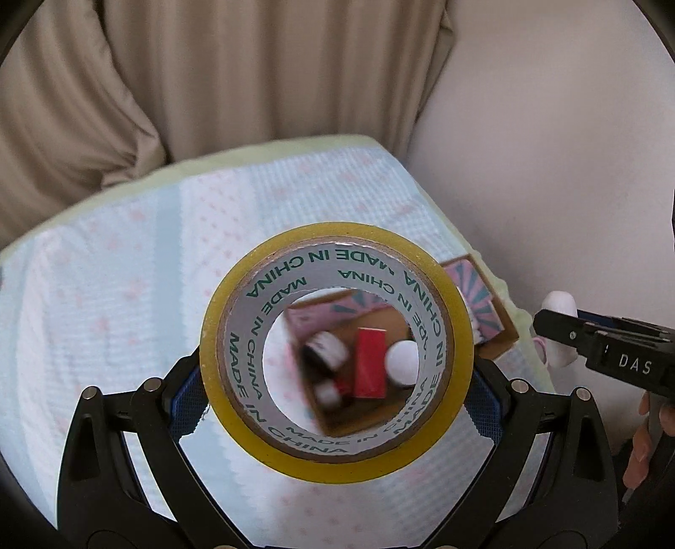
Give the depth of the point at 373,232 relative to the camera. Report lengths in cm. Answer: ~9.5 centimeters
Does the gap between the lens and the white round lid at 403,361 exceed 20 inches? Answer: No
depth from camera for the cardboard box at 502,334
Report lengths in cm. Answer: ~34.1 centimeters
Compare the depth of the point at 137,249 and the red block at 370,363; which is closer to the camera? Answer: The red block at 370,363
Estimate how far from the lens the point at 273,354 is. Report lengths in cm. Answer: ~35.5 centimeters
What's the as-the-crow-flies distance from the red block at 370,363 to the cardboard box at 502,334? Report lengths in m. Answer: ~0.220 meters
